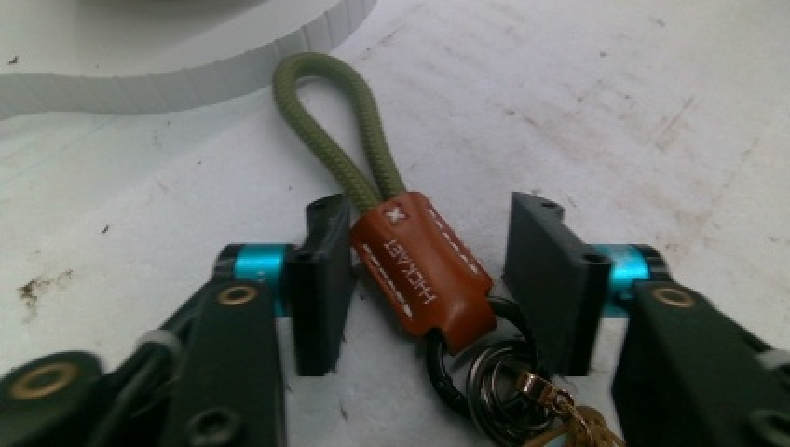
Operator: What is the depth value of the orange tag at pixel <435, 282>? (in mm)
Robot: Roughly 93mm
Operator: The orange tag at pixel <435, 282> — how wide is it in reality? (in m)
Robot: Roughly 0.022m
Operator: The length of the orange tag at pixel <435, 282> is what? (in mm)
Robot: Roughly 40mm
